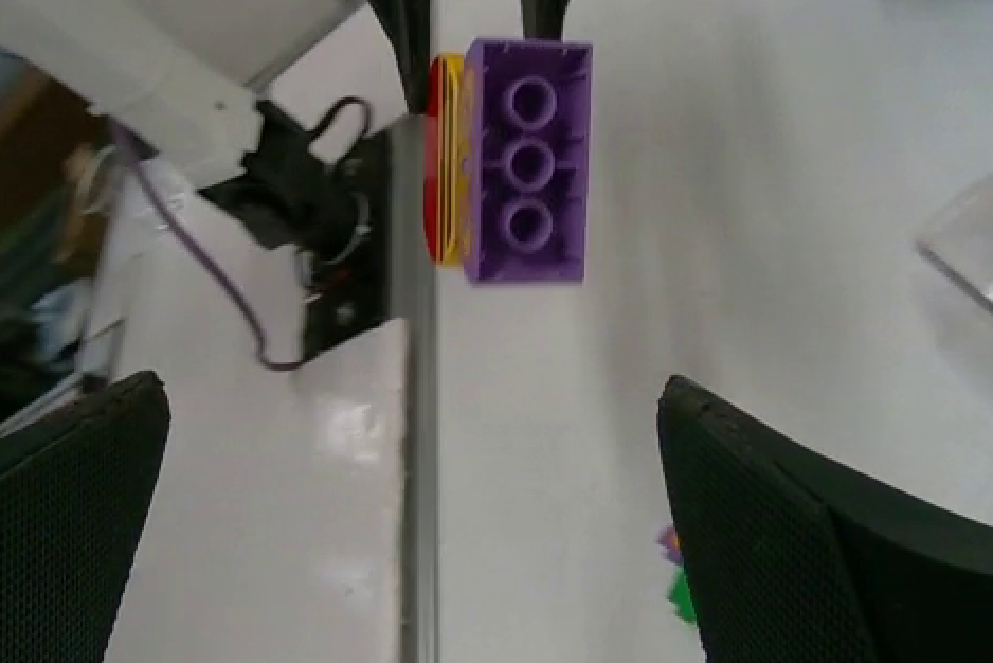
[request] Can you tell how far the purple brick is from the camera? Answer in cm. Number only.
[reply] 22
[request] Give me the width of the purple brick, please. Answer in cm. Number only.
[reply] 3
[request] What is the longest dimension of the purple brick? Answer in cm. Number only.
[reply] 6
